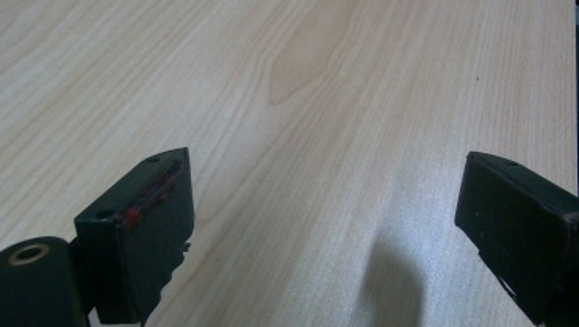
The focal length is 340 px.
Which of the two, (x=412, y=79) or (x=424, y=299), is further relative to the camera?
(x=412, y=79)

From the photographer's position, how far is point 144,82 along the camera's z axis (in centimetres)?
14.6

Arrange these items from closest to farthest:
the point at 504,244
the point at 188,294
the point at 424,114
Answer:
the point at 504,244 → the point at 188,294 → the point at 424,114

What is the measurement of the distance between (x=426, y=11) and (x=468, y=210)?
0.137 meters

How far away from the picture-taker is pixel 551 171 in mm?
137

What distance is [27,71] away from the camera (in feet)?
0.476

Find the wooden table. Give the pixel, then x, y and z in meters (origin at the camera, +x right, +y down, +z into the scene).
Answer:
[315,71], at (0.012, -0.043, 0.156)

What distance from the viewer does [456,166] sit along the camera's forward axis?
0.444ft

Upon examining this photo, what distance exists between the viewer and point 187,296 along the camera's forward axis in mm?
104

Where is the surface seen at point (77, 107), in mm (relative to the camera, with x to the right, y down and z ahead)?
(-86, -23, 138)

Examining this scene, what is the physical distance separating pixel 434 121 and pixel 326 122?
0.048 m

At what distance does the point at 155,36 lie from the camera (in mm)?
161

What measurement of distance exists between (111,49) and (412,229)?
150 mm

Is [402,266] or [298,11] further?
[298,11]

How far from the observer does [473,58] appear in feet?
0.552

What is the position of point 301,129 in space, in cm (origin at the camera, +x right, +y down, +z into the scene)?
(0.5, -1.4, 13.9)

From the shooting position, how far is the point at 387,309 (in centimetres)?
10.6

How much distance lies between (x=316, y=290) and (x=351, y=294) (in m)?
0.011
